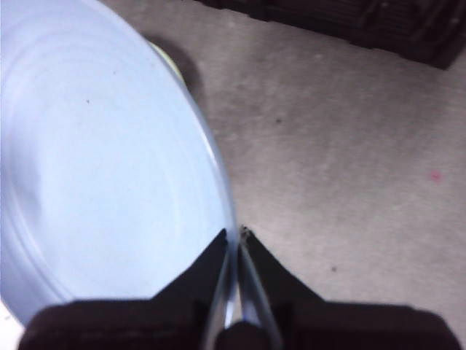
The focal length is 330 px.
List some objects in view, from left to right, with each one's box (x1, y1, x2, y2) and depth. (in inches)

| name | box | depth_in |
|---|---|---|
| yellow green round object | [149, 42, 185, 83] | 14.9 |
| black plastic crate | [197, 0, 466, 69] | 11.1 |

